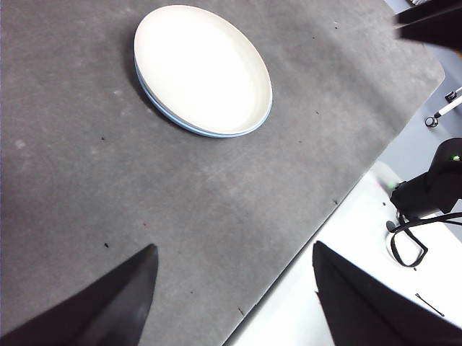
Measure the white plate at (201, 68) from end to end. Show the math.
Actual size ≈ 21.3 cm
Edge pixels: (142, 21), (260, 124)
Size in the image = √((260 - 142)² + (124 - 21)²) = 157 px
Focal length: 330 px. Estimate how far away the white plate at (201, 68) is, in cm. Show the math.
Depth = focal length × actual size / size in the image = 330 × 21.3 / 157 = 44.8 cm
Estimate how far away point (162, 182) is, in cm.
38.8
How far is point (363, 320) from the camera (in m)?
0.082
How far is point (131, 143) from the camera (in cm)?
39.0
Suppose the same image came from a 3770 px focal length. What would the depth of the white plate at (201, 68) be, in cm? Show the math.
Depth = focal length × actual size / size in the image = 3770 × 21.3 / 157 = 511.5 cm
